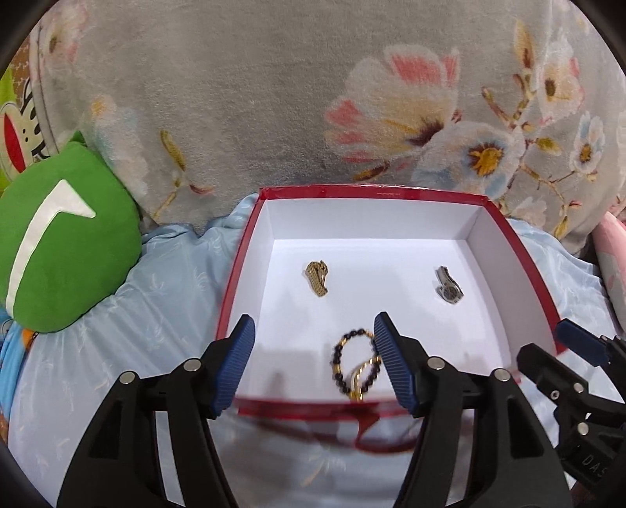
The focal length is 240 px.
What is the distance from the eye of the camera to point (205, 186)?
1.077 feet

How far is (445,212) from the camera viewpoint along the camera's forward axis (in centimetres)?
30.2

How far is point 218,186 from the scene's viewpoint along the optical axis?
33.2 cm

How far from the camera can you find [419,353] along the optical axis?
8.0 centimetres

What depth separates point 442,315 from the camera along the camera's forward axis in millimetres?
256

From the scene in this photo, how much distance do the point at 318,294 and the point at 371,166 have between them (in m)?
0.19

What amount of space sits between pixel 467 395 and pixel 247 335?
0.10 metres

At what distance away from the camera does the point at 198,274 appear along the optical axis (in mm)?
290

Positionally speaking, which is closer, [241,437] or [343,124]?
[241,437]

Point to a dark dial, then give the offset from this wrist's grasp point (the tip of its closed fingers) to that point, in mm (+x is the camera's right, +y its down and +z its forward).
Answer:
[449,290], offset (172, 12, 136)

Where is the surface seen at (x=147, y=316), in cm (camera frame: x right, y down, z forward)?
(-21.6, 8.2, 25.4)

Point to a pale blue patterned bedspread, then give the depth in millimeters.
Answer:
(164,297), 272 millimeters

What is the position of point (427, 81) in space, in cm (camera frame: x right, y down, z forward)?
(14.0, -20.9, 21.2)

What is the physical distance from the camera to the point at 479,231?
11.97 inches

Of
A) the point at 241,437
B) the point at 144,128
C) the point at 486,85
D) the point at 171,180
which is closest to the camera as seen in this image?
the point at 241,437

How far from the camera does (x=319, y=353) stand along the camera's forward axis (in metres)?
0.23

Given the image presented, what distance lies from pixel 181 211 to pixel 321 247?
0.25 metres

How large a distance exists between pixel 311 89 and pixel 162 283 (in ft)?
1.04

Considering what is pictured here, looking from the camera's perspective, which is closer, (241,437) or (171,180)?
(241,437)
